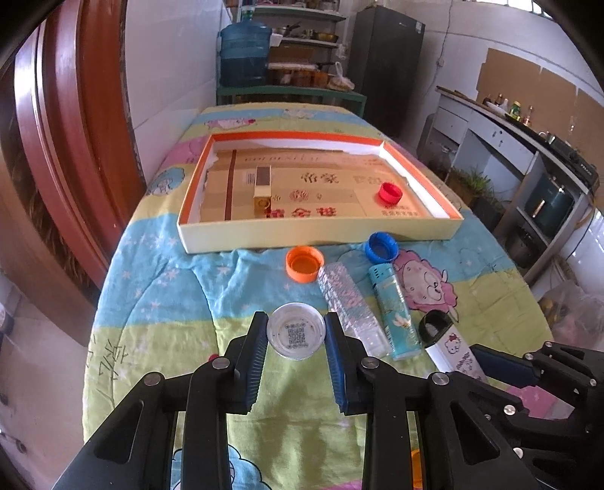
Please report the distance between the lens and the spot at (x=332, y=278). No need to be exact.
7 in
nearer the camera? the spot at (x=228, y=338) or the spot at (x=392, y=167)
the spot at (x=228, y=338)
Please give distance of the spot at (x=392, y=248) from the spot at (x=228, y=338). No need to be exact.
6 in
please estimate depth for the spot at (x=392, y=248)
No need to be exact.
8 in
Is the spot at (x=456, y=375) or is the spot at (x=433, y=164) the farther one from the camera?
the spot at (x=433, y=164)
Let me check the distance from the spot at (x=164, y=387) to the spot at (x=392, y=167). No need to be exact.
16 in
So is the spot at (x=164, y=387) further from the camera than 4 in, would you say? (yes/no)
no
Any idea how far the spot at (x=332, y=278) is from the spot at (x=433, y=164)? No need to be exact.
69 in
